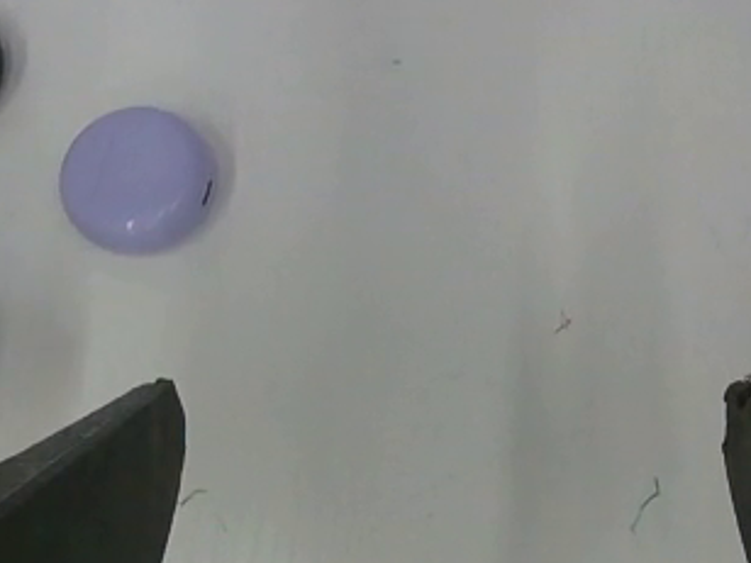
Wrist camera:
If I push the round lilac disc at (140,174) from its right side, will it move away from the centre or toward the centre of the photo? away from the centre
If this photo were rotated 360 degrees, which side would the round lilac disc at (140,174) be on, left or right? left
